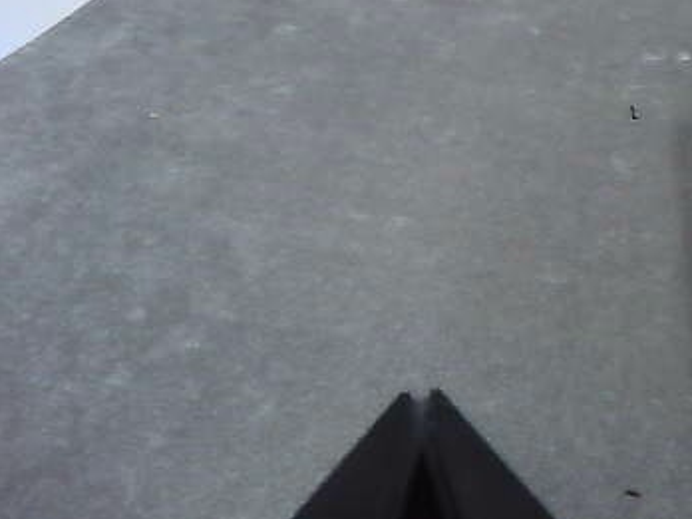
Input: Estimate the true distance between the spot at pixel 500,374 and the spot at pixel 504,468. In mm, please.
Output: 216 mm
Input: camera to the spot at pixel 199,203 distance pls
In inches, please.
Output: 15.8 in
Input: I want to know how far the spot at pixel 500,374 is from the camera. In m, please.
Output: 0.310 m
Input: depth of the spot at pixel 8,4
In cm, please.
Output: 83.6 cm
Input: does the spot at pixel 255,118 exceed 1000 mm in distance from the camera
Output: no
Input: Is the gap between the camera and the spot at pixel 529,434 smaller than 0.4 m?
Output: yes
